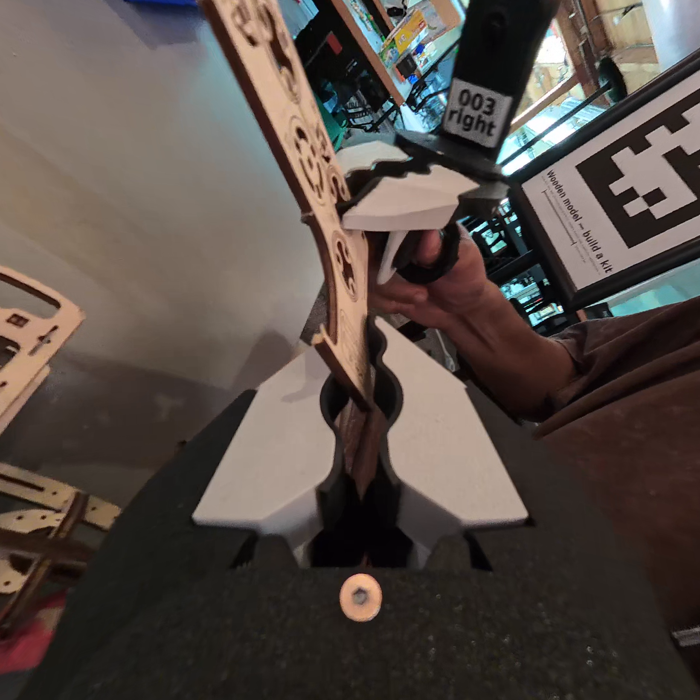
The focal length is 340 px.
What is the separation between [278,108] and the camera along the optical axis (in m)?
0.089

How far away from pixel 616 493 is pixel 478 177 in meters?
0.222

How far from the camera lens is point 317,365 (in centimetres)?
10.7

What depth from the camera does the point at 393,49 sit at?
1366mm

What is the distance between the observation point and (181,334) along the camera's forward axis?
0.192 meters

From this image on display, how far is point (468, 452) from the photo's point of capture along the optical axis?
2.97 inches

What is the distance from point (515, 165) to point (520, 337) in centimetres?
537.2

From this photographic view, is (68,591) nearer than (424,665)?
No

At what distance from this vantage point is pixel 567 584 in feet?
0.171

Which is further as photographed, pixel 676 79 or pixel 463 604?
pixel 676 79

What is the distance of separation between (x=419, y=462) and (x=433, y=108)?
5373 mm

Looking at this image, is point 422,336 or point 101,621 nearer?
point 101,621

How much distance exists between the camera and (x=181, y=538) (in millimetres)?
61

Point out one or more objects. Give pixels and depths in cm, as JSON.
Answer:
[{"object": "framed sign", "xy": [666, 162], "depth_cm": 40.1}, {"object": "long flat wooden sheet", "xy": [297, 144], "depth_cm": 9.8}]

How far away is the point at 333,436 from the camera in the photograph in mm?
81

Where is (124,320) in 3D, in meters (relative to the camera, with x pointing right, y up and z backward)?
(-0.109, 0.014, -0.173)

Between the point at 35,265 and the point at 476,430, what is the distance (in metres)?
0.189

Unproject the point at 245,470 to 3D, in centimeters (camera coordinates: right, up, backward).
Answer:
(-2.2, -2.6, -7.3)
